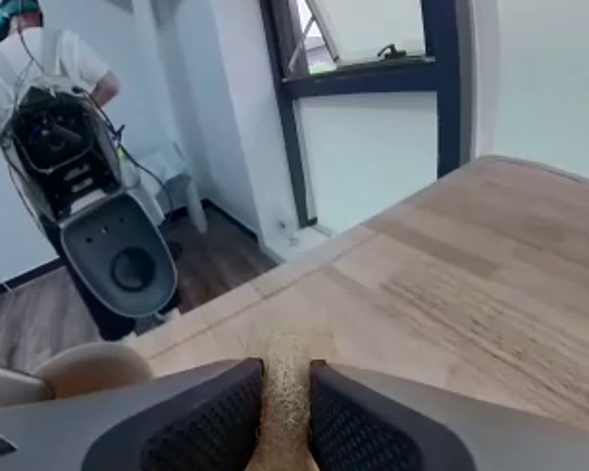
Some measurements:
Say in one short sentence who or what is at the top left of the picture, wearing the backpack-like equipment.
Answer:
It is a person seen from behind.
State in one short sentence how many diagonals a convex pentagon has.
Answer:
A convex pentagon has five diagonals.
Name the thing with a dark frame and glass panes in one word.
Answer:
Window
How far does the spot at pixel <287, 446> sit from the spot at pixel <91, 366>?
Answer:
13.4 centimeters
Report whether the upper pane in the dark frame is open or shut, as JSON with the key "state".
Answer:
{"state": "open"}
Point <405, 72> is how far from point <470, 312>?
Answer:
85.4 centimeters
